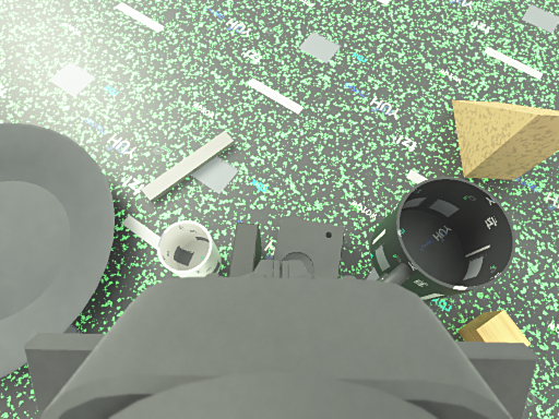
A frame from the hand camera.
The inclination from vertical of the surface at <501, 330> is 90°.
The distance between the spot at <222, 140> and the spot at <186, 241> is 9.9 cm.
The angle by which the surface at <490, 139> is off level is 90°.
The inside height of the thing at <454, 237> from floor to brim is 6.0 cm.
